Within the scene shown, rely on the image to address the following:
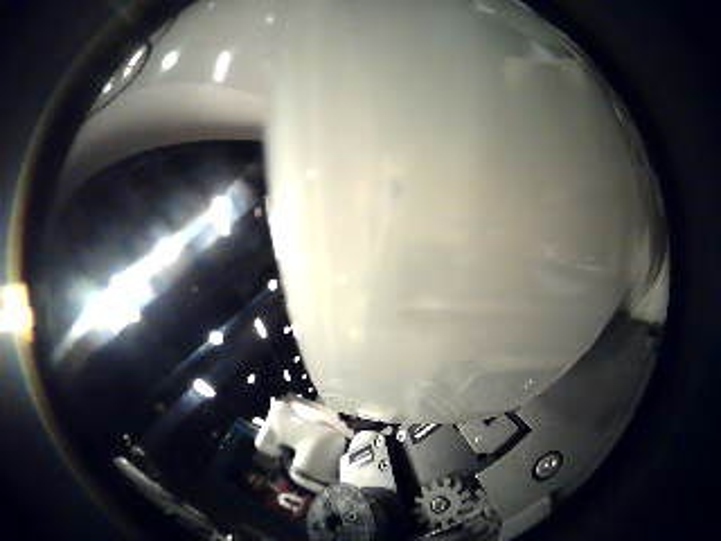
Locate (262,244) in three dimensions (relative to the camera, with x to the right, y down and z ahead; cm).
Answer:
(-205.3, -45.3, 328.6)

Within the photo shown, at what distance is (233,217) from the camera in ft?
8.435

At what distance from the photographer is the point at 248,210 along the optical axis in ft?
9.354

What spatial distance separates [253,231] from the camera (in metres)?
3.027

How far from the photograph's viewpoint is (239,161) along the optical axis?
2.404 meters

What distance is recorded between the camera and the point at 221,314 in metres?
2.591

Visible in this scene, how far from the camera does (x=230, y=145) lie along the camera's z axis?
2.128 m

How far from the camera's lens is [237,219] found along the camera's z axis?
267.1cm

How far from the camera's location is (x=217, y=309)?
98.53 inches

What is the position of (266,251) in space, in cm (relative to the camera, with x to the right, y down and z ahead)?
(-201.3, -31.8, 341.4)

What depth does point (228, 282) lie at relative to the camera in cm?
268.3

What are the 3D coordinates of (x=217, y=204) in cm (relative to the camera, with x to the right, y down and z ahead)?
(-232.3, -101.4, 215.6)
